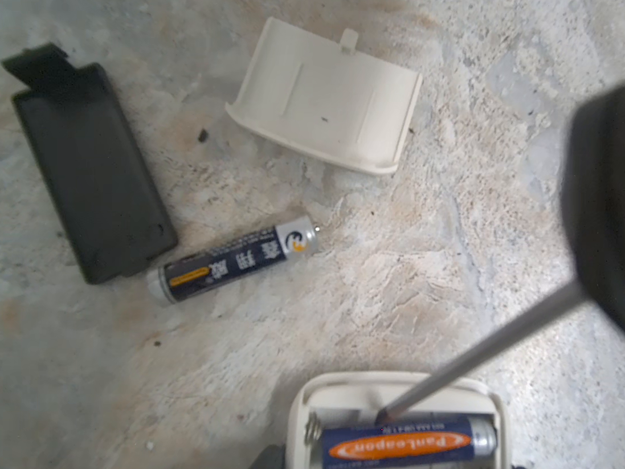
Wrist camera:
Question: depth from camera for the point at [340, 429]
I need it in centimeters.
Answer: The camera is 8.9 cm from the point at [340, 429].

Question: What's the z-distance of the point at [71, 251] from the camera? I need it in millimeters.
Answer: The camera is 116 mm from the point at [71, 251].

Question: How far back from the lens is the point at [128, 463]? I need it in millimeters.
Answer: Looks like 105 mm.

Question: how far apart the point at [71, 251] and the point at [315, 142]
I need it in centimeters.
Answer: Somewhere around 7.0 cm.

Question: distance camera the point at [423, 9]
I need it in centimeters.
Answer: Roughly 12.2 cm from the viewpoint.

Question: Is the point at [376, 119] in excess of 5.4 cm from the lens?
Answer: Yes.

